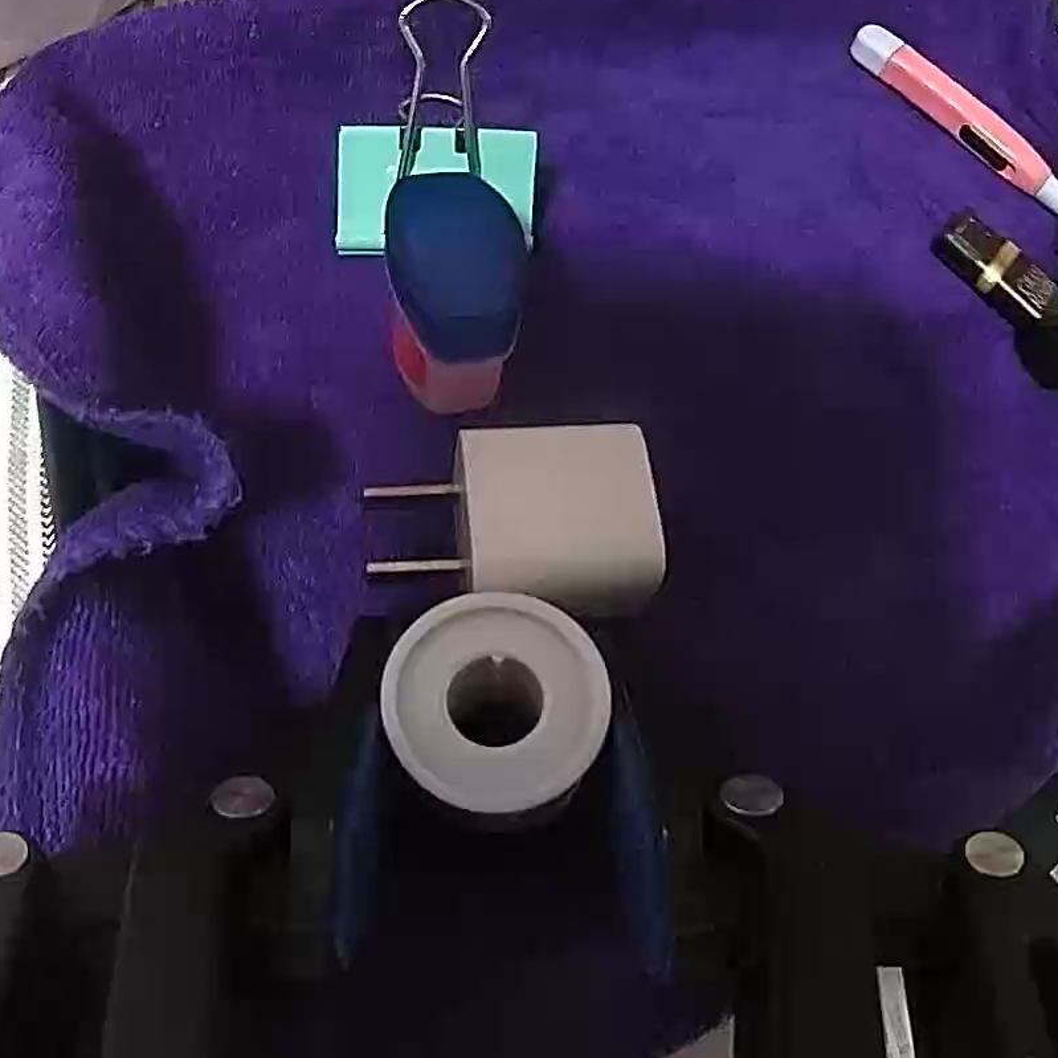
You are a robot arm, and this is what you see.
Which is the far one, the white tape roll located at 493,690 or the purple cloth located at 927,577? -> The purple cloth.
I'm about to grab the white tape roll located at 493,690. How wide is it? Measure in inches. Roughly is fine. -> Approximately 1 in.
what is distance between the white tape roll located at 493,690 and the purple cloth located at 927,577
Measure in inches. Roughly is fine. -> Approximately 4 in.
